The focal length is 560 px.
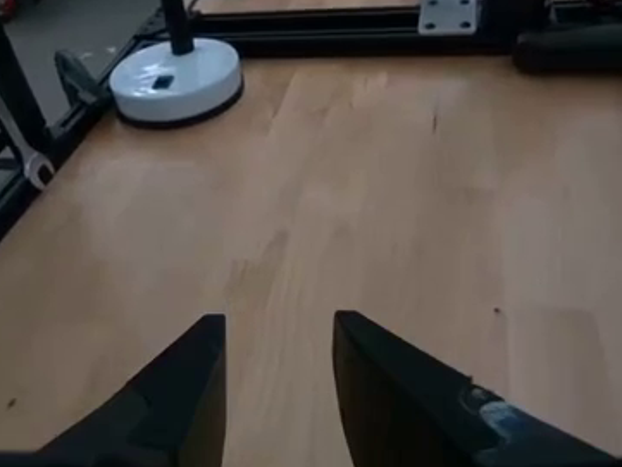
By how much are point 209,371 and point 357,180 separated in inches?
13.69

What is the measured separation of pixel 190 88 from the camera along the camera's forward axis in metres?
0.48

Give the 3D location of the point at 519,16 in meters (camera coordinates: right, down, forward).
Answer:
(0.178, -0.188, 0.516)

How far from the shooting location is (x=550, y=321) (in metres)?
0.32

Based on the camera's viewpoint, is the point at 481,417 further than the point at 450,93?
No

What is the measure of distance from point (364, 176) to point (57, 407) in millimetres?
260

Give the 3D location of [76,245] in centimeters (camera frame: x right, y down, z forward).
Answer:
(-16.8, 0.9, 37.9)

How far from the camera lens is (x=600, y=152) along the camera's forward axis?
16.65 inches

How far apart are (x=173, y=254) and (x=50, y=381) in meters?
0.11

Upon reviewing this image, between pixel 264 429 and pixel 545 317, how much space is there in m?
0.16

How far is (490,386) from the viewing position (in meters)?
0.29

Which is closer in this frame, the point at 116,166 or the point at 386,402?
the point at 386,402

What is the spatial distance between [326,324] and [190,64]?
309 mm

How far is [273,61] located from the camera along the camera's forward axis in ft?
1.88

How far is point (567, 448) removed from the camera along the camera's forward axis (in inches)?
2.49

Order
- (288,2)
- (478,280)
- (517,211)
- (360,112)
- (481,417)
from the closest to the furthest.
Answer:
(481,417)
(478,280)
(517,211)
(360,112)
(288,2)

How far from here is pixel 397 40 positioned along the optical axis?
0.54 metres

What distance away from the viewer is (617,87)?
48.5cm

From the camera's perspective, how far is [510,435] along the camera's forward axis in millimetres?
65

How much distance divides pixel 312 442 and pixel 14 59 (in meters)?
0.36

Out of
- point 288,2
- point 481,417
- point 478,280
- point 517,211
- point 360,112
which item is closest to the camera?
point 481,417

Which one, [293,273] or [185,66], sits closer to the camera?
[293,273]

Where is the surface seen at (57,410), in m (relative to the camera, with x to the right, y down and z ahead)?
(-0.137, 0.096, 0.283)
